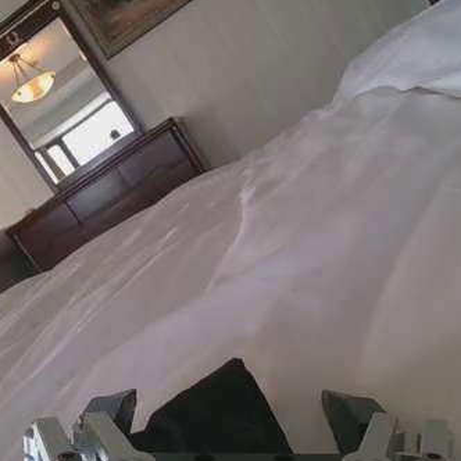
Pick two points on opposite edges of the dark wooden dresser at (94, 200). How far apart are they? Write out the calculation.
Actual span: about 111.8 cm
Edges: (20, 247), (189, 141)
Span in the image = sqrt((189 - 20)^2 + (247 - 141)^2) = 199 px
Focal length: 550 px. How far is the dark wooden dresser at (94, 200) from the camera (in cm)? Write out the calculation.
Distance = focal length * actual span / span in the image = 550 * 111.8 / 199 = 309.0 cm
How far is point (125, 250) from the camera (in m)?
0.914
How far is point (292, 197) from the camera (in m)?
0.483
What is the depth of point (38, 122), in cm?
325.6
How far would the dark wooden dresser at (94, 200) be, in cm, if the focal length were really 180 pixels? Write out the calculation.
Distance = focal length * actual span / span in the image = 180 * 111.8 / 199 = 101.1 cm
